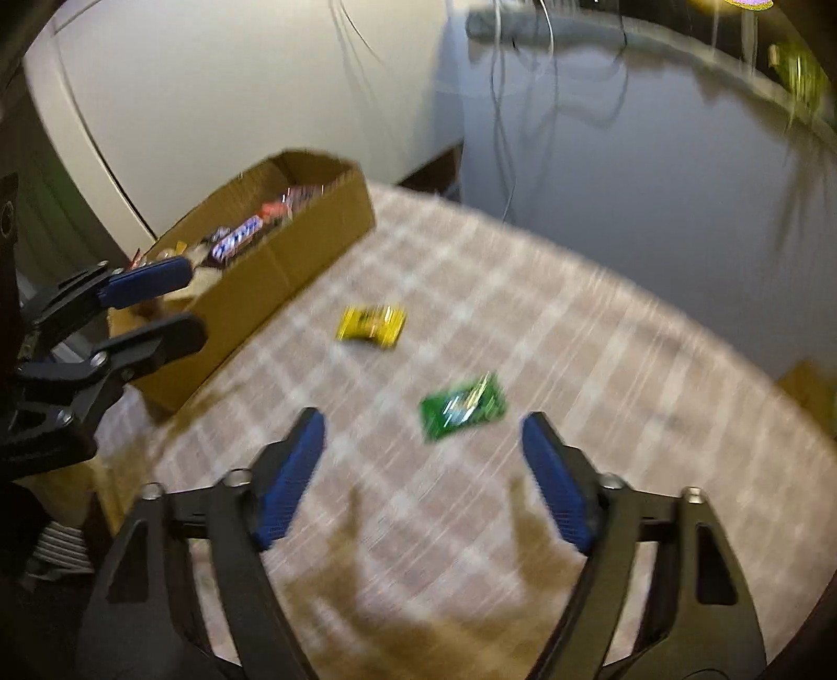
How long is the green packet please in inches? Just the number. 1.9
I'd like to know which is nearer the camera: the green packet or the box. green packet
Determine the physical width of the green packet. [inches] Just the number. 0.9
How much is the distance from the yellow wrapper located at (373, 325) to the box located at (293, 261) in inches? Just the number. 3.4
